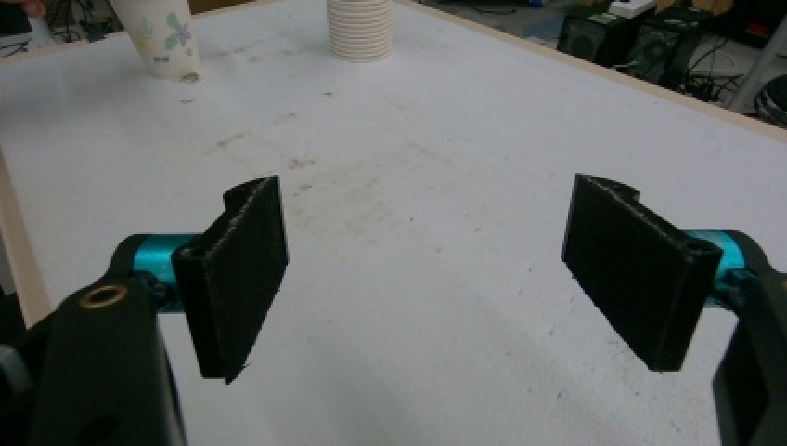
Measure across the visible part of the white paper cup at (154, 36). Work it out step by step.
Physical size ≈ 5.7 cm
Opposite edges: (133, 41), (191, 29)
Apparent size = sqrt((191 - 133)^2 + (41 - 29)^2) = 59 px
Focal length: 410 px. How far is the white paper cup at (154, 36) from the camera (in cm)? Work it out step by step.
Depth = focal length * physical size / apparent size = 410 * 5.7 / 59 = 39.6 cm
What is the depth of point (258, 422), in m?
0.180
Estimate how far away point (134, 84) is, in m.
0.415
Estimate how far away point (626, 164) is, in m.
0.319
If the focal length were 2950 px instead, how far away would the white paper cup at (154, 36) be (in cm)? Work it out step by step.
Depth = focal length * physical size / apparent size = 2950 * 5.7 / 59 = 285.0 cm
